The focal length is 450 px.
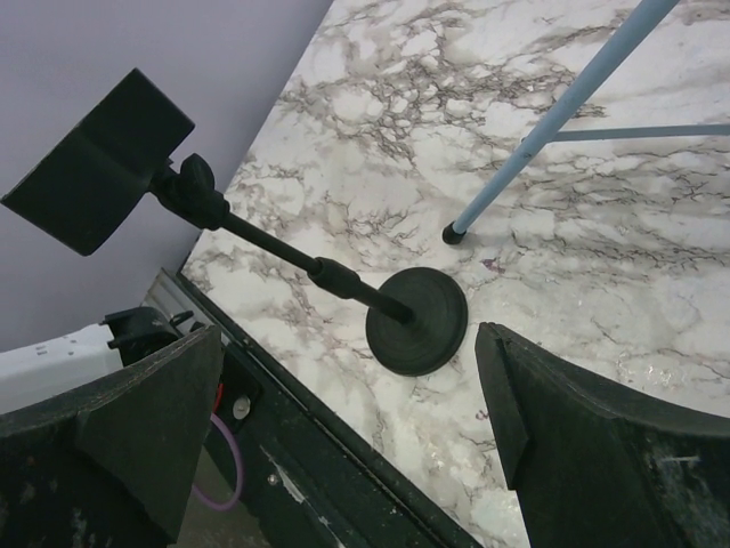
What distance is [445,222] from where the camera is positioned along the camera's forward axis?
1.549 feet

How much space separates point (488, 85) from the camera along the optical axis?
501 mm

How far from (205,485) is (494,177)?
0.49 meters

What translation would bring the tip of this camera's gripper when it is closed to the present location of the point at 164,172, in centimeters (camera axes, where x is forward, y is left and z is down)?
(9.0, 10.4, -7.6)

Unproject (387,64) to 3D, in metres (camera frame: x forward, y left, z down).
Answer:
(0.624, -0.026, -0.298)

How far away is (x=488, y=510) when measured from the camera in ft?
1.15

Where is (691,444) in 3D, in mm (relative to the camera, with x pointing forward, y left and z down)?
(53, -39, 20)

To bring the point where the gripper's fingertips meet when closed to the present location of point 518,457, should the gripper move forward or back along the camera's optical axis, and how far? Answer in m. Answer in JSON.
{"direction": "back", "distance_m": 0.037}

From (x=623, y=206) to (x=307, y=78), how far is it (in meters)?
0.56

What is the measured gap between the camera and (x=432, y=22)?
598mm

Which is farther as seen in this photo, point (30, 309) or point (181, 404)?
point (30, 309)

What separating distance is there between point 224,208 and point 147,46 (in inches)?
22.17

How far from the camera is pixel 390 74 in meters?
0.61

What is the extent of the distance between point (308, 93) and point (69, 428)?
727 mm

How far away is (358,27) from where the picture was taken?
2.300ft

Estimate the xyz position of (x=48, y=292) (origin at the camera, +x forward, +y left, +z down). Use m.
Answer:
(0.703, 0.509, 0.025)

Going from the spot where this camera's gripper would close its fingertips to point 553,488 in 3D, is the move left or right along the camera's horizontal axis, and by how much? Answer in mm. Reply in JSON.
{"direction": "right", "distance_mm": 44}

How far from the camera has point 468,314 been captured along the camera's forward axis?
42.0cm

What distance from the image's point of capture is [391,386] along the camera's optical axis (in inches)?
17.43

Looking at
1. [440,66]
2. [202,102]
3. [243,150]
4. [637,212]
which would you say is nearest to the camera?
[637,212]

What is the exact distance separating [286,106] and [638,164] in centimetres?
55.6

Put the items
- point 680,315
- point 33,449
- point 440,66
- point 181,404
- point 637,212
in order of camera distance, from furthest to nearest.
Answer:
point 440,66 > point 637,212 > point 680,315 > point 181,404 > point 33,449

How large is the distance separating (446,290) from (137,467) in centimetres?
35.7

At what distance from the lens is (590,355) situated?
0.35 meters

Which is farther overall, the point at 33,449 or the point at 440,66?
the point at 440,66

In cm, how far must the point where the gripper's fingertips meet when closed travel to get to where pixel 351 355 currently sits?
34.3

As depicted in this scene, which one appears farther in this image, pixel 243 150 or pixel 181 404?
pixel 243 150
